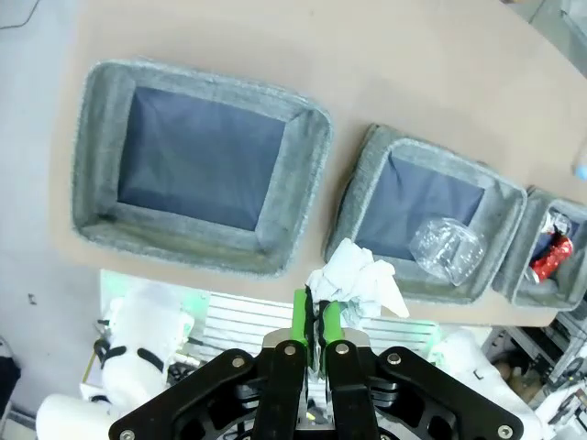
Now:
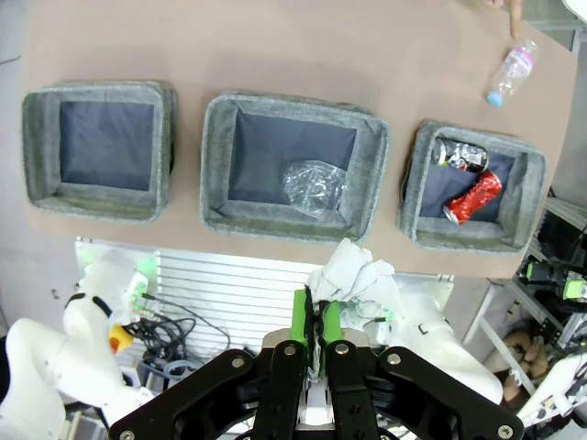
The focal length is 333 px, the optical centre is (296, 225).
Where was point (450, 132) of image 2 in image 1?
[558, 204]
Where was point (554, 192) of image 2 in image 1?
hidden
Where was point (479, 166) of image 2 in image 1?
[563, 233]
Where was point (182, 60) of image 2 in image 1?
[330, 74]
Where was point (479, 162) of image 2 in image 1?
[564, 230]
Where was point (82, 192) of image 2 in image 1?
[149, 221]
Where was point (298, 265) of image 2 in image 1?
hidden
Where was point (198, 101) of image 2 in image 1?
[342, 133]
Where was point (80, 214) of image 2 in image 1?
[162, 258]
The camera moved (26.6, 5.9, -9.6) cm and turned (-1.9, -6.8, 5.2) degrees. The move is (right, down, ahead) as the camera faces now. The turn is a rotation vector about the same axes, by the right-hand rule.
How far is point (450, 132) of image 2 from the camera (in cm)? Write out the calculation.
Match in image 1: (558, 204)
Lens distortion: too large to triangulate
Depth ≈ 51.2 cm
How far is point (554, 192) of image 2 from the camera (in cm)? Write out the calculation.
Match in image 1: hidden, so can't triangulate
Depth ≈ 166.8 cm
